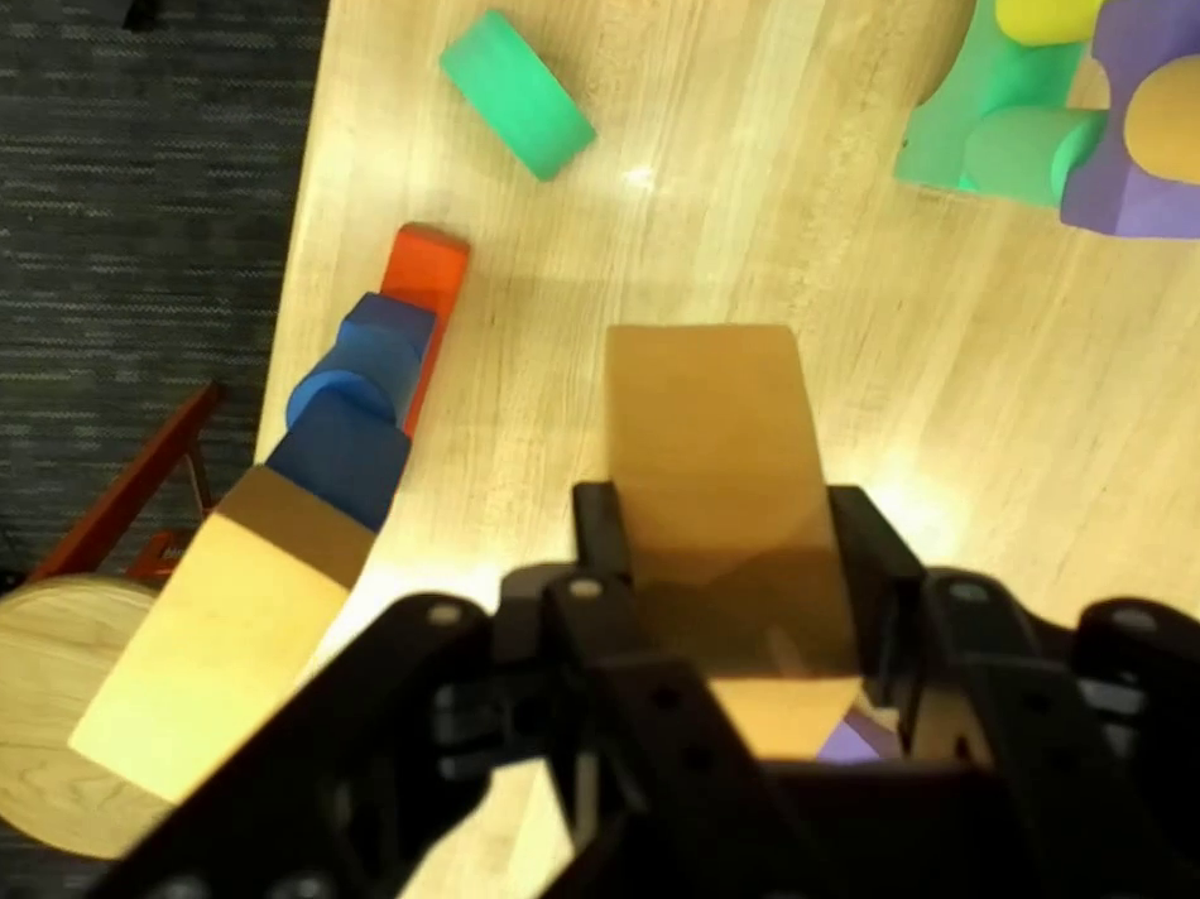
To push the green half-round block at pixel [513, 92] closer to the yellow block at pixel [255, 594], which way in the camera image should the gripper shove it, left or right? Left.
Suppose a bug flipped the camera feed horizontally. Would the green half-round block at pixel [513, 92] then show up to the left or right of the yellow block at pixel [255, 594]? Left.
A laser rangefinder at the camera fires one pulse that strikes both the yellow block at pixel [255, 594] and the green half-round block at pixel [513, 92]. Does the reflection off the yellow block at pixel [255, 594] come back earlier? Yes.
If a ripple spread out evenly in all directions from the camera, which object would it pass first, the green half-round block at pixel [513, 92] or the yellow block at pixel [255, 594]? The yellow block.
